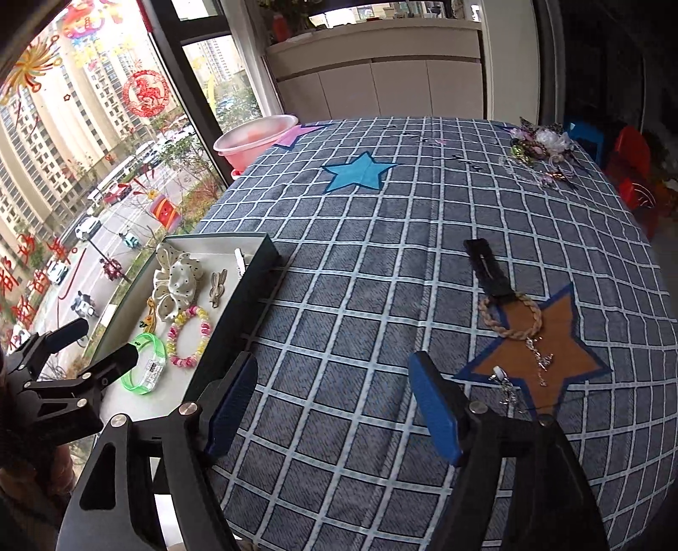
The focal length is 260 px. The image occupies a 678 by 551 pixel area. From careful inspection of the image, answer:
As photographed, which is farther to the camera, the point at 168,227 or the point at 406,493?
the point at 168,227

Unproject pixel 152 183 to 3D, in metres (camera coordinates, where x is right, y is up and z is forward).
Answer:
(-0.747, 0.440, 0.830)

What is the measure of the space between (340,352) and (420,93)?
140.2cm

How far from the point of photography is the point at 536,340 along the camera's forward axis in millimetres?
166

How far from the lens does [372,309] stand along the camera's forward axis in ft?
0.741

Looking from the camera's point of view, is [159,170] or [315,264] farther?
[159,170]

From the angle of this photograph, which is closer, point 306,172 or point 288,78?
point 306,172

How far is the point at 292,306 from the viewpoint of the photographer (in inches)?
9.85

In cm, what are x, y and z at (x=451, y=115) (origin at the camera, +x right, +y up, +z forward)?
(63.7, 92.3, 105.2)

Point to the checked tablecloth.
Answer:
(360, 263)

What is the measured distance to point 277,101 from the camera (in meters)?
1.153

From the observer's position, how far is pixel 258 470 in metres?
0.164

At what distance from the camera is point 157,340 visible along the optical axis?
251 mm

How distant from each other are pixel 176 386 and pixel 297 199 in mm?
290

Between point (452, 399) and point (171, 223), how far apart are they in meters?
1.213

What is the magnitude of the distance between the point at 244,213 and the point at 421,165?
28.1 centimetres

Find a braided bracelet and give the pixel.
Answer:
(511,318)

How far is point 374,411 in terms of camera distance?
0.573ft

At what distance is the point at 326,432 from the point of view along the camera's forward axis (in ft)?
0.571
